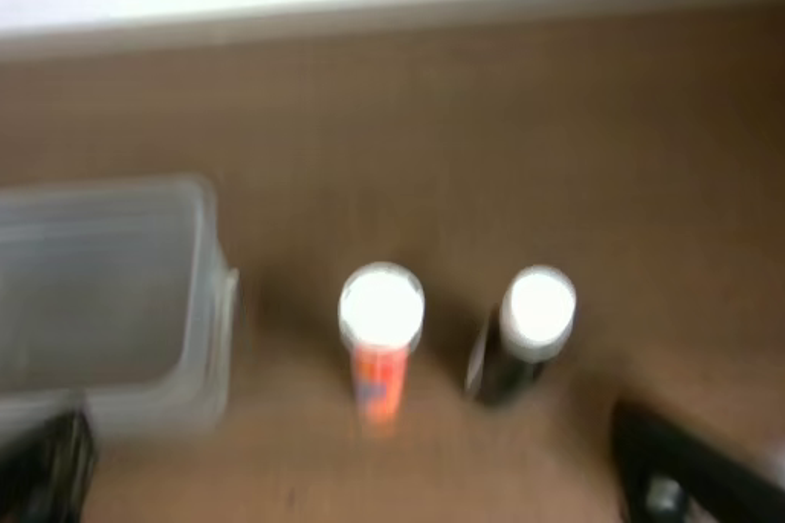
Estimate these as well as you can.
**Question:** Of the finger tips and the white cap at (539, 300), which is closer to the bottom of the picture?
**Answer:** The finger tips

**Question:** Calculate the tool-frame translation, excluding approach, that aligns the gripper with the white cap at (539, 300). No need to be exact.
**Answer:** Right by 94 millimeters, then down by 45 millimeters

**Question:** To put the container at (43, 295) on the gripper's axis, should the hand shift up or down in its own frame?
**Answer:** Down

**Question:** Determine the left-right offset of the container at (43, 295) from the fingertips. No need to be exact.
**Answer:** Left by 221 millimeters

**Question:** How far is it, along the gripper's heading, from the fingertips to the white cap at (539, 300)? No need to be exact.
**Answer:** 124 millimeters

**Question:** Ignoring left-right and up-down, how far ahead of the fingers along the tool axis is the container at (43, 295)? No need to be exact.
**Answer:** 250 millimeters

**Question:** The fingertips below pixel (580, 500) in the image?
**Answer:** No

